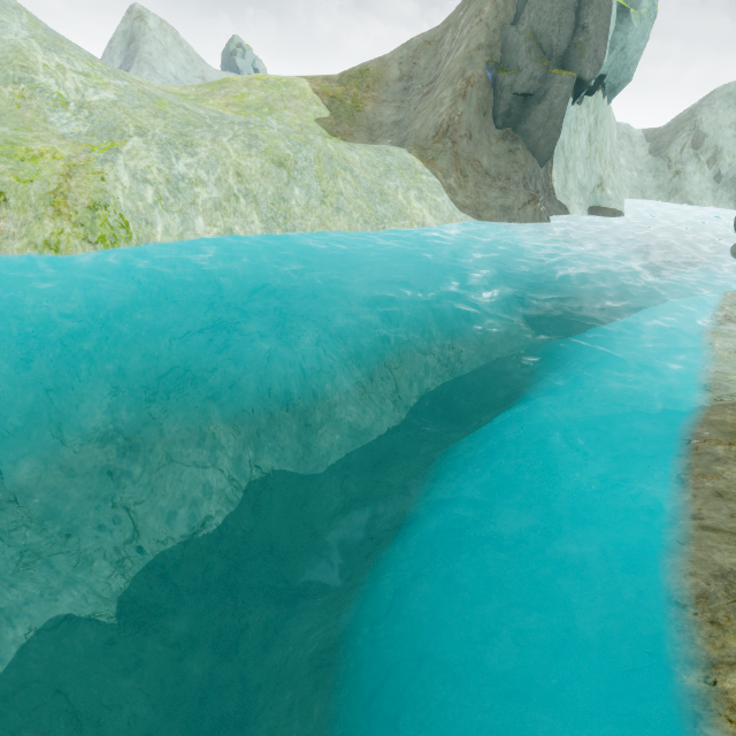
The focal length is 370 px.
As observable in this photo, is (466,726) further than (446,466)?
No

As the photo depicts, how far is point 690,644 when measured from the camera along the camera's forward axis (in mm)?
4227

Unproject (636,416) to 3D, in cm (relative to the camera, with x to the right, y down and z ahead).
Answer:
(617, 112, 846)

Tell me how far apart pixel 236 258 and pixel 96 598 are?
1239 cm

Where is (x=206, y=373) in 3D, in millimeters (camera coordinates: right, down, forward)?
(-5612, 180, 12781)

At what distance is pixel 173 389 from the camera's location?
1252 centimetres

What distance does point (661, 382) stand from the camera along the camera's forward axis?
9508 mm

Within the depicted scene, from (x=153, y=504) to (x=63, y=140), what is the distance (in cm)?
1413

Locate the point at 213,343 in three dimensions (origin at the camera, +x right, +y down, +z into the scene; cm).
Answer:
(-555, -89, 1321)

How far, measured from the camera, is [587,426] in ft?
28.9

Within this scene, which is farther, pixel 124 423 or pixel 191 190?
pixel 191 190

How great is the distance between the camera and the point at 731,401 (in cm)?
805

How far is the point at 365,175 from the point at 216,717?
2281cm

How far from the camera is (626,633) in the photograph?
471cm

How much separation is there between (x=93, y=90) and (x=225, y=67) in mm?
59623

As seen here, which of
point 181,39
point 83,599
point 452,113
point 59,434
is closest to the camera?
point 83,599

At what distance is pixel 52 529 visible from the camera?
9914mm

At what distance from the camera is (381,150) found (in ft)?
73.5

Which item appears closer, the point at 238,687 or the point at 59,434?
the point at 238,687

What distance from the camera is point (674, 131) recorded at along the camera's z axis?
44.2 metres

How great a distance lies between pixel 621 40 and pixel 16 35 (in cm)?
3383

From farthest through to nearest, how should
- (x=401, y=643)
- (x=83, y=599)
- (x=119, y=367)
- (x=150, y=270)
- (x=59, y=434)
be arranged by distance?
(x=150, y=270) → (x=119, y=367) → (x=59, y=434) → (x=83, y=599) → (x=401, y=643)

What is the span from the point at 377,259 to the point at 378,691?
1613cm
